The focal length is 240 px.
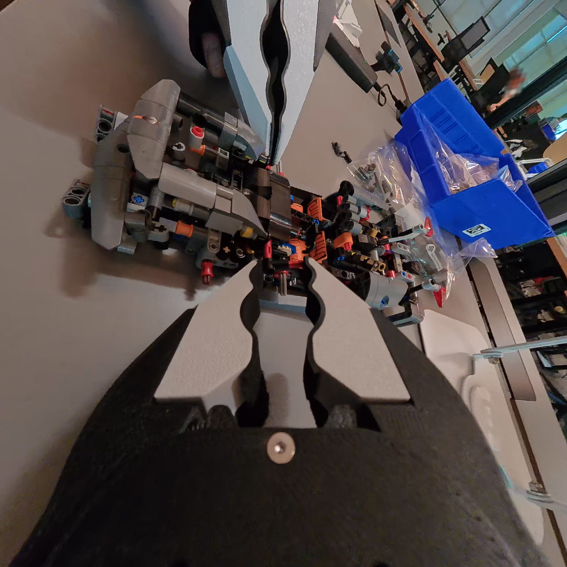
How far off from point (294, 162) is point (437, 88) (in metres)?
0.336

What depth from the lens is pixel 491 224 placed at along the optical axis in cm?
40.8

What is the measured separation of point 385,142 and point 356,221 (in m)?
0.354

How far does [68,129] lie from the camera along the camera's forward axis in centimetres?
14.0

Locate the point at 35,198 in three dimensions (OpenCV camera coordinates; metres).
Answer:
(-0.125, -0.043, 0.120)

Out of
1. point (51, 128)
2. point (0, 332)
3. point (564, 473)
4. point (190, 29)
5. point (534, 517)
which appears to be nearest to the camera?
point (0, 332)

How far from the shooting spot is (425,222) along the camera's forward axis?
24.5 cm

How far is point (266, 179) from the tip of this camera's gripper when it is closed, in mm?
55

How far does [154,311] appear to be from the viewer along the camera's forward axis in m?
0.132

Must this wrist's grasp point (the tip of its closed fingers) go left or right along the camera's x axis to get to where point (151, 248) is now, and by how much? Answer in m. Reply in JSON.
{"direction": "left", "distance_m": 0.080}

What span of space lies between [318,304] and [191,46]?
0.750ft

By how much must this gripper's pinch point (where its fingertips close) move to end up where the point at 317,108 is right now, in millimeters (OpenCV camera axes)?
(46, -225, 173)

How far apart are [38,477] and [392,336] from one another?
142 millimetres

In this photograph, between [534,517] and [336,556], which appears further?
[534,517]

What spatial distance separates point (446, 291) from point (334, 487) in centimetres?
34.3

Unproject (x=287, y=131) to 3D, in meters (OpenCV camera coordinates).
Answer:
(0.003, -0.107, 0.168)

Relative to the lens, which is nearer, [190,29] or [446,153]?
[190,29]

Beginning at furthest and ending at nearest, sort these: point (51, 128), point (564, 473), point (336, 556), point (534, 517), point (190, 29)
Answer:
1. point (564, 473)
2. point (534, 517)
3. point (190, 29)
4. point (51, 128)
5. point (336, 556)

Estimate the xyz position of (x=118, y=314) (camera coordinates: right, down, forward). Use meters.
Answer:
(-0.084, 0.016, 0.122)

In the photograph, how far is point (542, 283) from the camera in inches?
103.57

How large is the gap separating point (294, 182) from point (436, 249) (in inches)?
8.32

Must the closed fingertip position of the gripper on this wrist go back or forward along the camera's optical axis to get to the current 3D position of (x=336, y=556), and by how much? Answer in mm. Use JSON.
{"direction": "back", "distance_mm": 115}

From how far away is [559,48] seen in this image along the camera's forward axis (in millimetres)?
4452

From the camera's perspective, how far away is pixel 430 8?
4.443m

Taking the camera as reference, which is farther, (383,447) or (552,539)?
(552,539)

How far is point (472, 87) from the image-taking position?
4247 millimetres

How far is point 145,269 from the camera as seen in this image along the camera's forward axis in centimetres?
13.6
